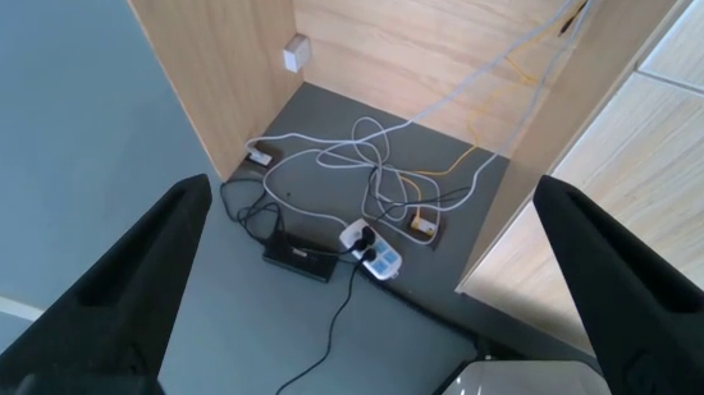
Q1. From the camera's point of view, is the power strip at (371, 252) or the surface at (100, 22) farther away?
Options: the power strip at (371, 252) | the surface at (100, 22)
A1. the surface at (100, 22)

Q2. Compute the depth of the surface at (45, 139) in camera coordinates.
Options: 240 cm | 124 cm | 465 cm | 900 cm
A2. 124 cm

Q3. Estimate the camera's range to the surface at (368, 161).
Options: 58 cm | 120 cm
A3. 120 cm

